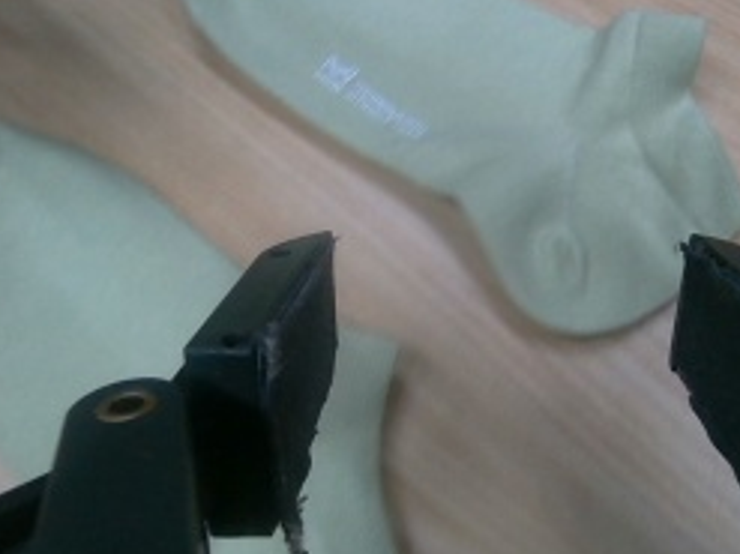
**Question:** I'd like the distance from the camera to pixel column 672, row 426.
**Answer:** 15.2 cm.

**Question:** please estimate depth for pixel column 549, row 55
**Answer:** 19.4 cm.

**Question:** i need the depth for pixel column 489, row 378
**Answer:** 16.3 cm.

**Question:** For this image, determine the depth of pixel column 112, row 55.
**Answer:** 22.1 cm.

